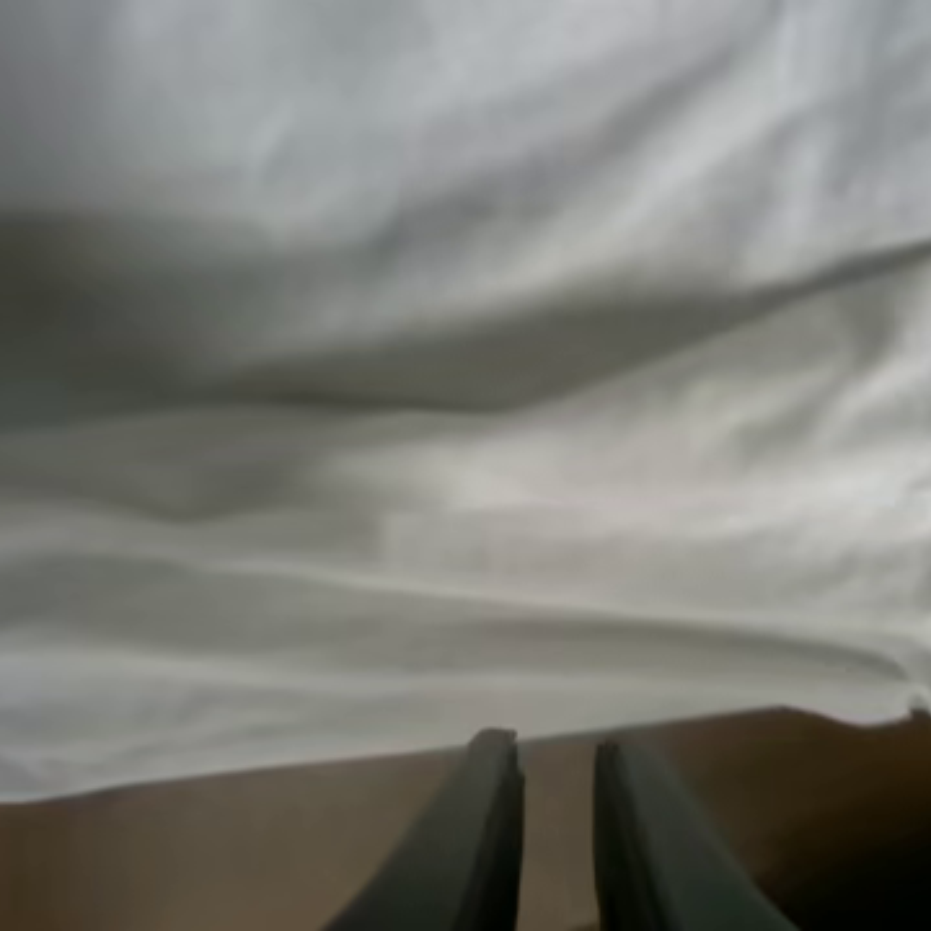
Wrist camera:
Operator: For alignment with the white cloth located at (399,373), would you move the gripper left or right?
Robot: Left
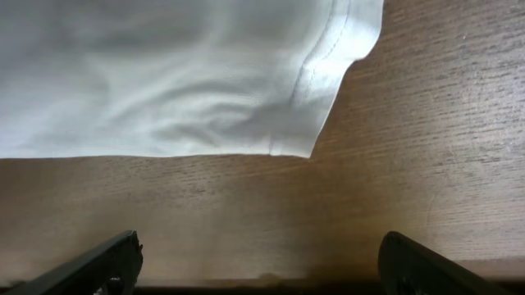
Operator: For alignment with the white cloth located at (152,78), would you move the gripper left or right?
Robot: Left
